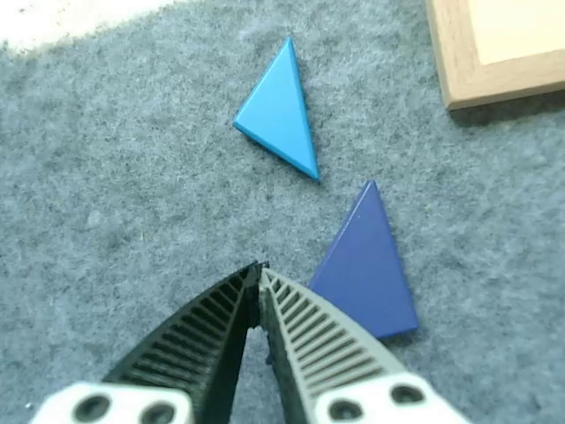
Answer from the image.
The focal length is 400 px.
Q: Tell which is farther away: the light blue triangle @ x=278, y=109 or the point at x=2, y=249.
A) the light blue triangle @ x=278, y=109 B) the point at x=2, y=249
A: B)
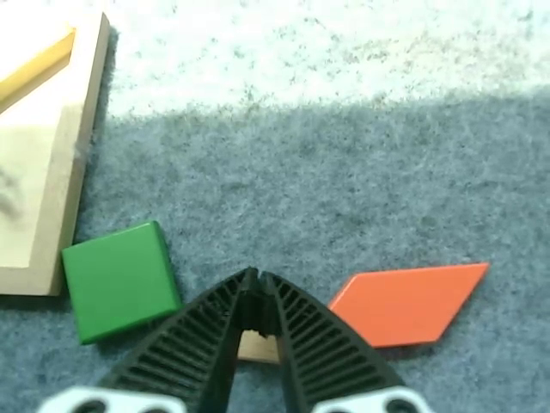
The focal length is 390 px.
Q: Tell which is farther away: the point at x=154, y=368 or the green square @ x=119, y=280.
A) the point at x=154, y=368 B) the green square @ x=119, y=280
A: B)
